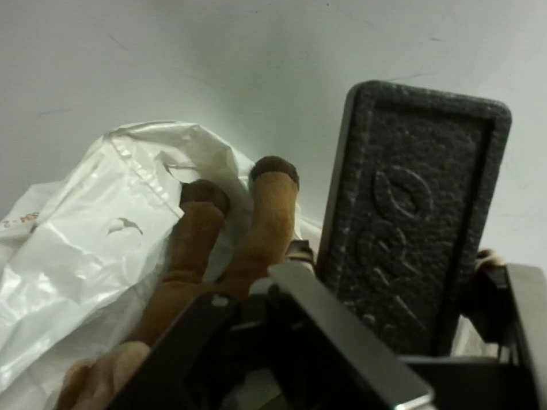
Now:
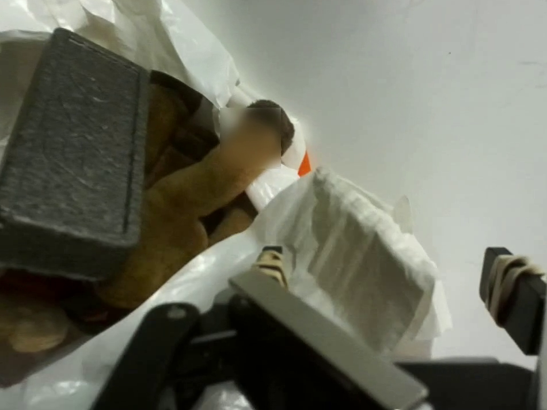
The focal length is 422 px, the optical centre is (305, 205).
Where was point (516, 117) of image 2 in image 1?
[506, 254]
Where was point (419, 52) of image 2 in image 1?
hidden
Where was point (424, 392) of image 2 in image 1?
on the gripper
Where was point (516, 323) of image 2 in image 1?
on the gripper
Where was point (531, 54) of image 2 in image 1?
[511, 212]
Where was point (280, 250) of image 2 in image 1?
on the gripper
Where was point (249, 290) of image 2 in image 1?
on the gripper
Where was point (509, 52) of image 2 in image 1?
[496, 212]
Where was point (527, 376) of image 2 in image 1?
on the gripper
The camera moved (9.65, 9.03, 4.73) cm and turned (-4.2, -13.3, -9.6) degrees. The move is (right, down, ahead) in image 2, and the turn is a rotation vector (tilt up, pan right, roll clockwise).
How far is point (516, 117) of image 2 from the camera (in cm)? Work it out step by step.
Same point in image 1: (506, 254)
Lens distortion: small
Without the rotation = (506, 254) rotated by (4.2, 13.3, 9.6) degrees = (630, 274)
Disparity in y = 274 − 117 = 157 px
Pixels from centre = 274 − 205 = 69 px
Depth = (focal length × move down − pixels from centre × move ahead) / disparity = (422 × 9.03 − 69 × 4.73) / 157 = (3810.66 − 326.37) / 157 = 3484.29 / 157 = 22.2 cm
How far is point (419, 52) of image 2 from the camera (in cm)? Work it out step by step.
Same point in image 1: hidden, so can't triangulate
Depth ≈ 22.9 cm
